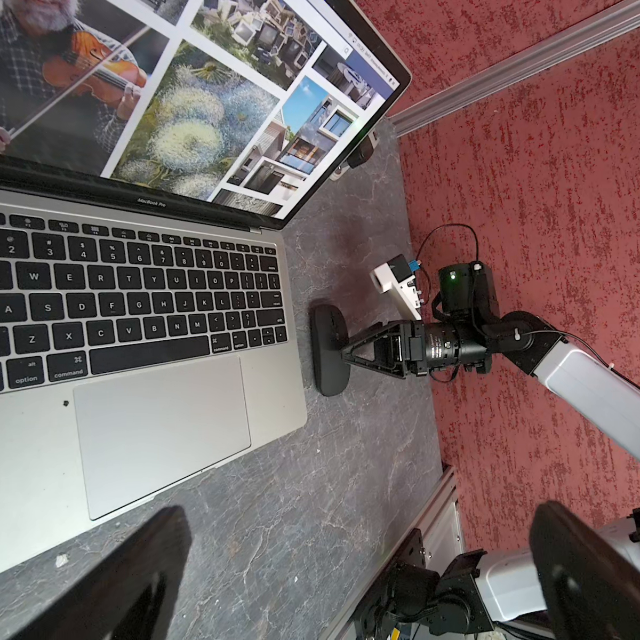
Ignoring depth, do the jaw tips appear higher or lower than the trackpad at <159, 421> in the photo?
In the photo, the jaw tips appear lower than the trackpad at <159, 421>.
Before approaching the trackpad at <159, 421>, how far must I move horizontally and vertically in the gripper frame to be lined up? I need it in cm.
Move 15.8 centimetres to the left and 10.7 centimetres down.
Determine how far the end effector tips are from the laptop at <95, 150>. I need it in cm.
roughly 27.2 centimetres
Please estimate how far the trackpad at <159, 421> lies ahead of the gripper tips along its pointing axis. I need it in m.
Something like 0.156 metres.
